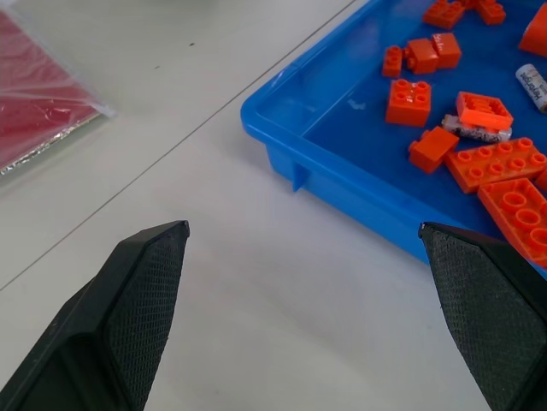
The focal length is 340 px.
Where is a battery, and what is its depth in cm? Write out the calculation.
Location: (453, 124)
Edges: (442, 122), (509, 138)
Apparent span = sqrt((509 - 442)^2 + (138 - 122)^2) = 69 px
Physical span: about 4.6 cm
Depth = focal length * physical span / apparent span = 340 * 4.6 / 69 = 22.7 cm
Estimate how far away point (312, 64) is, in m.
0.229
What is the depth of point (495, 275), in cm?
6.8
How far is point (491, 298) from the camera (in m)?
0.069
